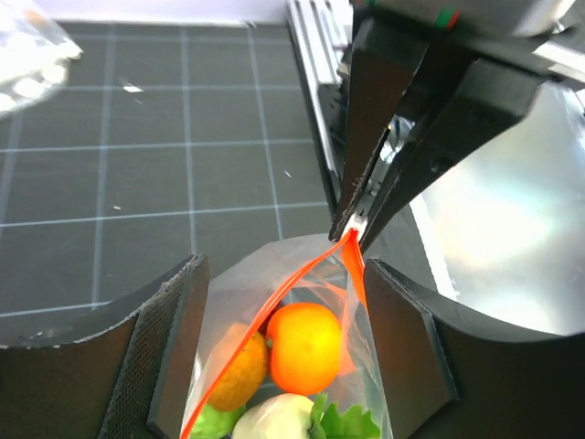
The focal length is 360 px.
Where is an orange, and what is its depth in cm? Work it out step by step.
Position in the image: (303, 334)
Edge pixels: (303, 303), (303, 394)
Apparent size = 394 - 303 = 91 px
Physical size ~ 7.0 cm
Depth = focal length * physical size / apparent size = 360 * 7.0 / 91 = 27.7 cm
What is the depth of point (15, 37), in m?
0.506
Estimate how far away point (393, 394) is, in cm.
10.6
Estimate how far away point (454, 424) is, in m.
0.073
